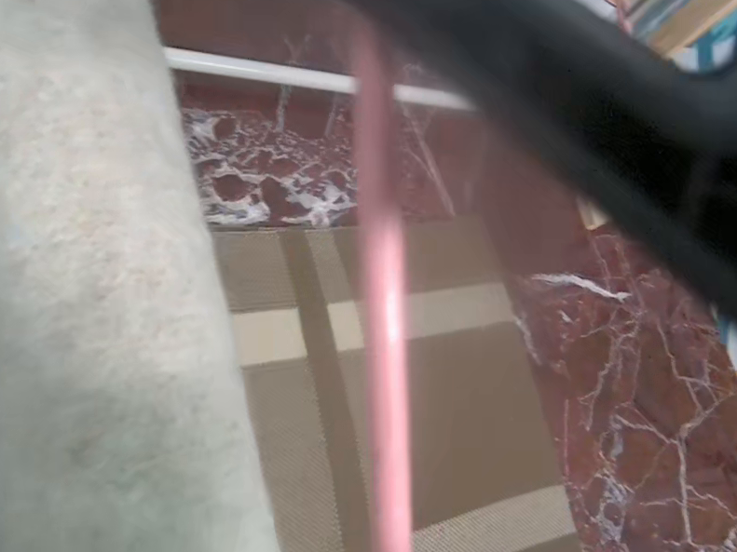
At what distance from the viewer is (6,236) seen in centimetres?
14.3

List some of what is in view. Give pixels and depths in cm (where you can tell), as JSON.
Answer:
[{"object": "pink wire hanger", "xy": [382, 255]}, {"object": "cream fuzzy scarf", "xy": [39, 255], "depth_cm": 14.2}]

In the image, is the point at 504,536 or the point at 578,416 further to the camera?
the point at 578,416

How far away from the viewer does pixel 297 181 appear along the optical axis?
18.64 inches

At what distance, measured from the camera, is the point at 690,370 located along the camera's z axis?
62.0cm

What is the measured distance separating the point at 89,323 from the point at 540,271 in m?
0.478

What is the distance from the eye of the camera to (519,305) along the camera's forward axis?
537 millimetres

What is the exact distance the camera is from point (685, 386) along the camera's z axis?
1.990ft

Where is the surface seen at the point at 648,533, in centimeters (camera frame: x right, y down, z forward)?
(22.9, 19.4, 51.5)

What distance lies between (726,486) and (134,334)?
60.7 centimetres

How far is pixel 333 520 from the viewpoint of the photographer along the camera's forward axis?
1.274ft

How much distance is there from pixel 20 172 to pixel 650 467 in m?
0.544

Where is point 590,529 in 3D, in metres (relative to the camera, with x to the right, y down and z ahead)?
(0.172, 0.180, 0.489)

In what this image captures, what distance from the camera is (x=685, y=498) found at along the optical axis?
1.809 ft

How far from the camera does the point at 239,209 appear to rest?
1.449 feet

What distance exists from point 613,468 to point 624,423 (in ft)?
0.143
